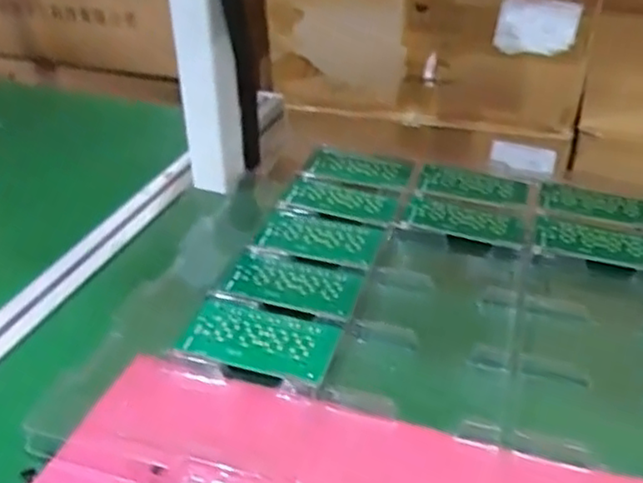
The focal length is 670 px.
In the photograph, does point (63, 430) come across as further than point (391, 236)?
No

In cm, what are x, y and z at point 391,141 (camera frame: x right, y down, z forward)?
(11.7, -16.9, 113.4)

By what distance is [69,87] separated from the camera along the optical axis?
4.252 feet

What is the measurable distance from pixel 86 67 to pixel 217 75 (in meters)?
0.770

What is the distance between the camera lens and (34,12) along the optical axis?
117.0 cm

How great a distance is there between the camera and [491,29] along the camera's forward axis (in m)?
1.002

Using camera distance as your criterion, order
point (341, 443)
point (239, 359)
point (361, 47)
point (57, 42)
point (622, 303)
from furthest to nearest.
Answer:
point (57, 42), point (361, 47), point (622, 303), point (239, 359), point (341, 443)

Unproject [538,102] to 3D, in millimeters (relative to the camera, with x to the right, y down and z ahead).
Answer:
(340, -219, 1057)

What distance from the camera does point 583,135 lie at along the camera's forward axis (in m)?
1.074

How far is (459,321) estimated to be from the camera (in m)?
0.502

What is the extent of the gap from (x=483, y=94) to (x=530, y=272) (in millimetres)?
593

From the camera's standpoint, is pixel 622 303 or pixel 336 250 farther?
pixel 336 250

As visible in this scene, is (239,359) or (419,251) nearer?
(239,359)

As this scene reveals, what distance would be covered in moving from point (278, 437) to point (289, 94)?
0.821 m

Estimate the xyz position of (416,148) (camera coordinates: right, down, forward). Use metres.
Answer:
(0.159, -0.157, 1.137)

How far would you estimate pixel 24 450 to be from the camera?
41.2 cm

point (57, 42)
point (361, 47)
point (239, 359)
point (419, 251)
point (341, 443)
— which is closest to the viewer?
point (341, 443)

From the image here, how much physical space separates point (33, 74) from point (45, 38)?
0.258ft

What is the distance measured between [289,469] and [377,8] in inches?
31.75

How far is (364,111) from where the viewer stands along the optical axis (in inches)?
44.32

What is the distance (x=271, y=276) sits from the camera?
53.7 cm

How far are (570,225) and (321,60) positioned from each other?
61.4cm

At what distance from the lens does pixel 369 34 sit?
1.053 m
